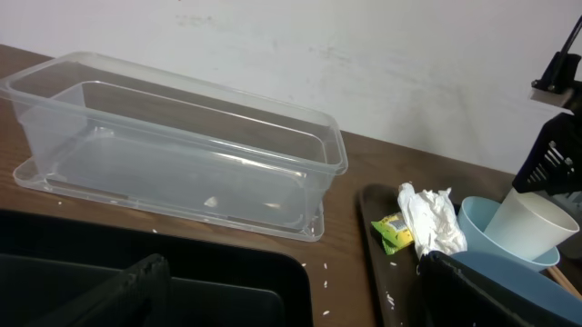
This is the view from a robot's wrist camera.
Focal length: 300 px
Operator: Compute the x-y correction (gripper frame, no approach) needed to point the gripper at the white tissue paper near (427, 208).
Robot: 6.6 inches to the right; 5.5 inches down
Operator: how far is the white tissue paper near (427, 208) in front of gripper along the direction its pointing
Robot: Approximately 9.3 inches
